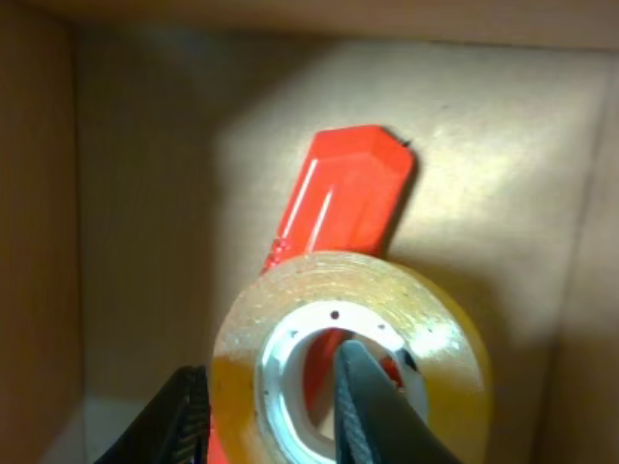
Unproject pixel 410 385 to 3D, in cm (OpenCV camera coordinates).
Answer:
(2.0, 3.1, 10.0)

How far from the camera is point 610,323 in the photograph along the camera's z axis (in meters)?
0.112

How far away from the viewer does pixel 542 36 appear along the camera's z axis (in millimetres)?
104

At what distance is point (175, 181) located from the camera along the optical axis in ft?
0.411

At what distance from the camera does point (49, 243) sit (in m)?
0.117

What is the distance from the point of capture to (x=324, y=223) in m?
0.118

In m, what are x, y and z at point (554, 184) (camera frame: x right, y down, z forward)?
(0.062, -0.012, 0.127)

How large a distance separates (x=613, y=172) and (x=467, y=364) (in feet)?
0.183

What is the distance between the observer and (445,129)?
0.123m

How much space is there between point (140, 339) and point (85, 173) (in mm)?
49

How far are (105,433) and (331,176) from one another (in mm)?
104

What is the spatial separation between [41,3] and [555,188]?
5.09 inches

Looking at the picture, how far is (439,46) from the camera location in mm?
118

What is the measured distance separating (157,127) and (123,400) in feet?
0.266

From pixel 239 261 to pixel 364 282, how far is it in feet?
0.138

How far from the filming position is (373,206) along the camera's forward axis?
0.383 feet

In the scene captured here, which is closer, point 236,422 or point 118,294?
point 236,422

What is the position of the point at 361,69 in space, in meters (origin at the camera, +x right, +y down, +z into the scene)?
(0.013, -0.040, 0.120)

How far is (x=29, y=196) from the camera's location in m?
0.107
